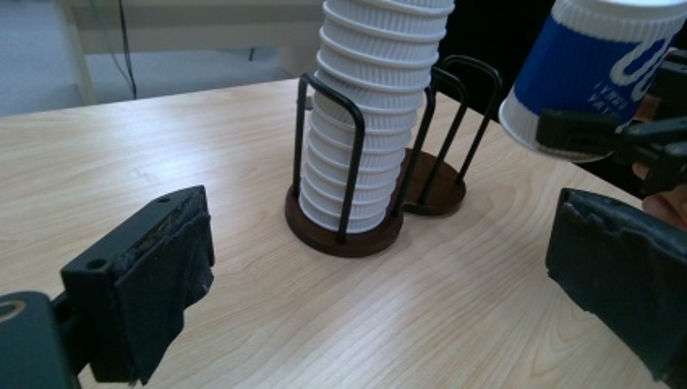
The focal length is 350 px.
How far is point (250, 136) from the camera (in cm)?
40.0
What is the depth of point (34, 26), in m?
2.17
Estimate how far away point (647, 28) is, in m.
0.17
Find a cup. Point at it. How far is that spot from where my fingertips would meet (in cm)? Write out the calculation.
Where the fingertips would meet: at (374, 200), depth ≈ 11.2 cm
Cup: at (601, 44), depth ≈ 18.3 cm
Forward = object depth − fingertip depth = 18.3 − 11.2 = 7.1 cm
Right of the fingertips ≈ 12.5 cm
Down from the fingertips ≈ -8.1 cm
Total distance = √(forward² + right² + down²) = √(7.1² + 12.5² + (-8.1)²) = 16.5 cm
